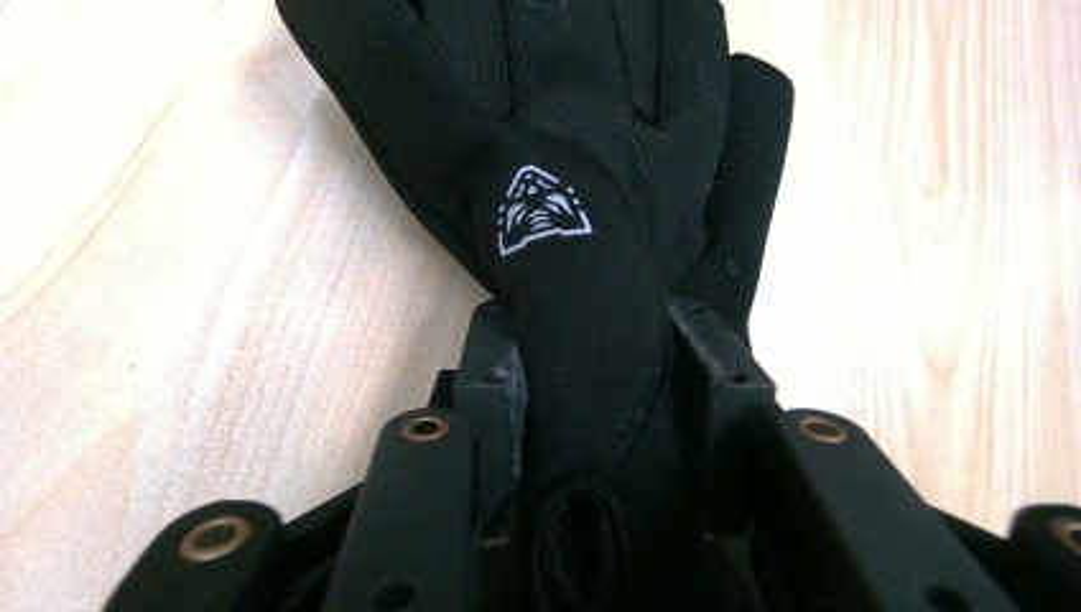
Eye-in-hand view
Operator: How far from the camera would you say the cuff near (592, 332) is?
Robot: 8.4 centimeters
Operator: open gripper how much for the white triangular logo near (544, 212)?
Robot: 1.3 centimeters
